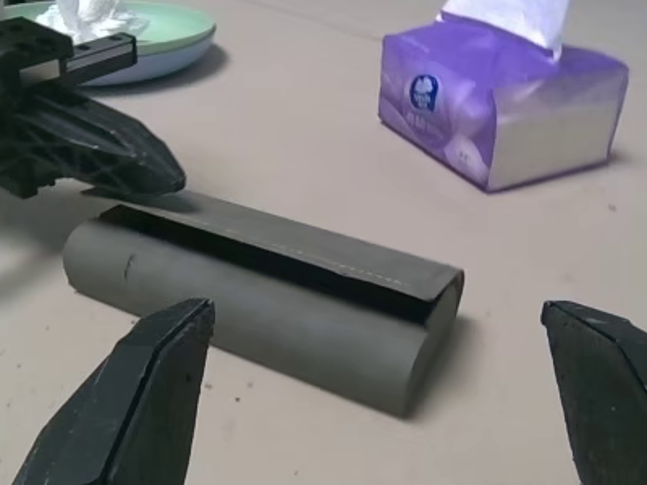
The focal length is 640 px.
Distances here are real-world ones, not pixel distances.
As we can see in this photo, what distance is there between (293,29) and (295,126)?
257 millimetres

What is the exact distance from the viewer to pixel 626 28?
0.71 meters

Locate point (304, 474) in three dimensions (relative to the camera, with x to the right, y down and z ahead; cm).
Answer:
(-0.6, 7.0, 19.0)

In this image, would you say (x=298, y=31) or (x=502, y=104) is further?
(x=298, y=31)

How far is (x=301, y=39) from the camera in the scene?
0.61 m

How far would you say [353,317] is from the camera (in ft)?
0.71

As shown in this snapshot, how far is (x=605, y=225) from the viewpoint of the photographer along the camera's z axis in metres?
0.33

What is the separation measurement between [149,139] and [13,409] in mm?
119

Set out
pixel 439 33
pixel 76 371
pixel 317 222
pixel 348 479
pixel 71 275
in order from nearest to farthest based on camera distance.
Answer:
pixel 348 479, pixel 76 371, pixel 71 275, pixel 317 222, pixel 439 33

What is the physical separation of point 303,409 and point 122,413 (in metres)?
0.14

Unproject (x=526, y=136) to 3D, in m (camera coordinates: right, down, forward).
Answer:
(0.109, -0.057, 0.350)

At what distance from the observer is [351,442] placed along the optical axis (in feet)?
0.67

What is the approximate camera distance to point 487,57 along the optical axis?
0.37 meters

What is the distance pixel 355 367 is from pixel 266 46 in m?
0.44

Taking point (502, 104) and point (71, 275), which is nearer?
point (71, 275)

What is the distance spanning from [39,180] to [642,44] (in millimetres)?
601

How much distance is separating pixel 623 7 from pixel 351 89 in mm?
495

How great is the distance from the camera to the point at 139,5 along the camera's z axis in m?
0.60

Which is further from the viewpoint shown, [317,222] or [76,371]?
[317,222]

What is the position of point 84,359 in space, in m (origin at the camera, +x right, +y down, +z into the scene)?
(-0.087, 0.043, 0.228)

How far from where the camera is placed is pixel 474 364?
0.775ft

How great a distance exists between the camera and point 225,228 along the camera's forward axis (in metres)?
0.25

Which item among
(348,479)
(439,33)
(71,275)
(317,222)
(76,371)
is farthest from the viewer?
(439,33)
